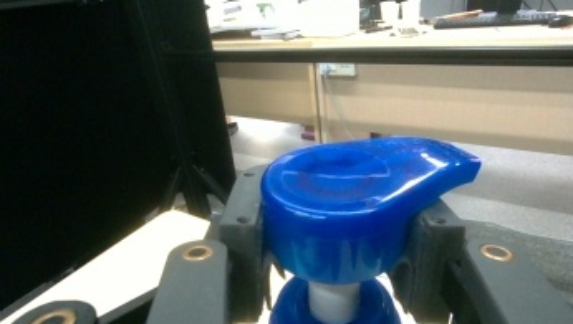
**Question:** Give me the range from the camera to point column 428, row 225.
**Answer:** approximately 8 cm

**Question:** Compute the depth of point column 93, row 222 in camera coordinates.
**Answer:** approximately 135 cm

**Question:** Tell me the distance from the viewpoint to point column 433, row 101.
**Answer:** approximately 137 cm

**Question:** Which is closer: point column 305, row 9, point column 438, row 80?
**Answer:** point column 438, row 80

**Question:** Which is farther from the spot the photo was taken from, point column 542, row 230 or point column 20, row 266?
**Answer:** point column 542, row 230

